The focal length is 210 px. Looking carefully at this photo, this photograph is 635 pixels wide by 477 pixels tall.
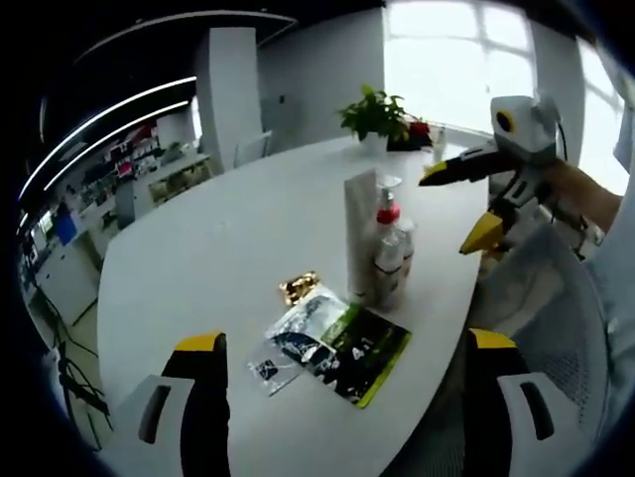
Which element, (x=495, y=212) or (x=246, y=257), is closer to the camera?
(x=495, y=212)

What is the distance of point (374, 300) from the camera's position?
0.277 m

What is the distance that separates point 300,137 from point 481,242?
3090 millimetres

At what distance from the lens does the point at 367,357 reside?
0.736ft

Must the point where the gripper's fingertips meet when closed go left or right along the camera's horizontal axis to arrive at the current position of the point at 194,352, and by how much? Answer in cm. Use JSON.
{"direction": "left", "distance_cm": 6.2}

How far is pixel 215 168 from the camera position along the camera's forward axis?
91.89 inches

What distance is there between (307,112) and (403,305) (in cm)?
293.0

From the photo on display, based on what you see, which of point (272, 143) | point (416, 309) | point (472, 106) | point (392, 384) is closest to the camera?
point (392, 384)

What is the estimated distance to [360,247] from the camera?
0.221m

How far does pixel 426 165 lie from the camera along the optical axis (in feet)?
2.650

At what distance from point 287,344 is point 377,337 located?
11.6cm

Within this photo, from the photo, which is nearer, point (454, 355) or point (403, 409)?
point (403, 409)

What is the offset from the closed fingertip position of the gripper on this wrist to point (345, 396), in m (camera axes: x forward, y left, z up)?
(0.063, -0.011, -0.115)

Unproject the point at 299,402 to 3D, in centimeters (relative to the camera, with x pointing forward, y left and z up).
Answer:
(18.2, 4.3, -17.5)

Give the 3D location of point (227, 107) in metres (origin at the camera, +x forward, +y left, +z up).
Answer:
(1.868, 1.324, 1.636)

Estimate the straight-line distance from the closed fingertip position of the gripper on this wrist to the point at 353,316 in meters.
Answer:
0.157

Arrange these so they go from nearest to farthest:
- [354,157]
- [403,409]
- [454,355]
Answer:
[403,409], [454,355], [354,157]

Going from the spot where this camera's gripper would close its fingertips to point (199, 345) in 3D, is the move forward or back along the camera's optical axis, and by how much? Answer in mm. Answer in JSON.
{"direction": "back", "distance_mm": 49}

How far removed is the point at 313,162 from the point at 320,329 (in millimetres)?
849

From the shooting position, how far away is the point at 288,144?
2.915 m

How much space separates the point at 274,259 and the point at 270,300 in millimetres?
98

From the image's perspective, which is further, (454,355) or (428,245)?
(428,245)

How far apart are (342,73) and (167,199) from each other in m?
3.425

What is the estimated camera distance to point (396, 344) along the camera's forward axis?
0.236m

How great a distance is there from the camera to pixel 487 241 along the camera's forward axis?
0.574 feet

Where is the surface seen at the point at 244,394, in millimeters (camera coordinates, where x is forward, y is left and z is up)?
(185, 111, -177)

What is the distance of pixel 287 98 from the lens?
8.040ft
